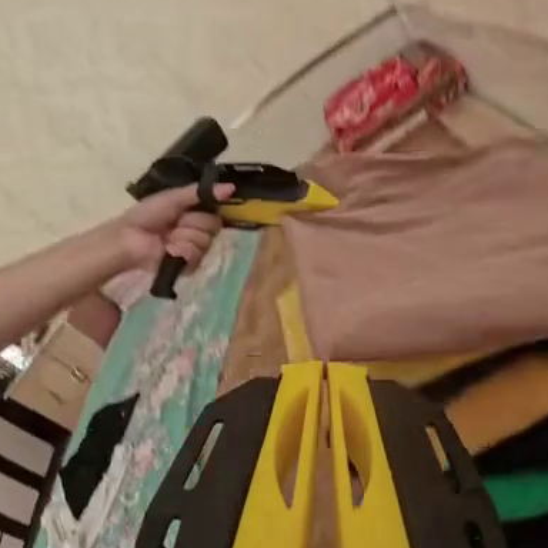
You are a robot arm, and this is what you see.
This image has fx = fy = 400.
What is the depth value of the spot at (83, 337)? About 101.9 in
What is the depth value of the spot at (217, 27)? About 73.3 in
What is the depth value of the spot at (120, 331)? About 102.6 in
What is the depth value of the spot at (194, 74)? About 78.9 in
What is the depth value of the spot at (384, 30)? About 72.9 in
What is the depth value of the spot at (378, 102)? About 60.5 in
